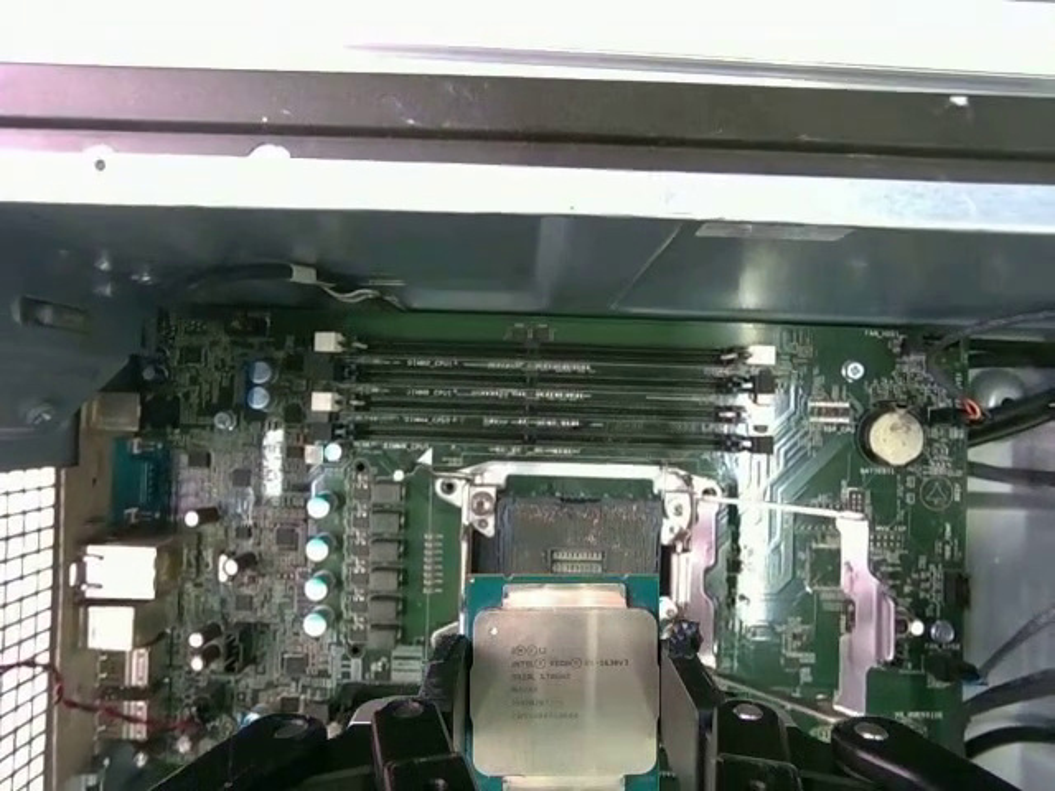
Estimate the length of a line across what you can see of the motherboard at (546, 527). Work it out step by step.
Real size ≈ 28.6 cm
Endpoints: (172, 537), (965, 516)
Size in pixels = √((965 − 172)² + (537 − 516)²) = 793 px
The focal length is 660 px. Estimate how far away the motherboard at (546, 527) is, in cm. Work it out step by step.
Depth = focal length × real size / size in pixels = 660 × 28.6 / 793 = 23.8 cm
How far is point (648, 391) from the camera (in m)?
0.236
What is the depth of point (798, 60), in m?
0.245
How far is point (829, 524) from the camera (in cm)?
23.9
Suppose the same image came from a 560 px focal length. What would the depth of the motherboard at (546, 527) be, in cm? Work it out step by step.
Depth = focal length × real size / size in pixels = 560 × 28.6 / 793 = 20.2 cm
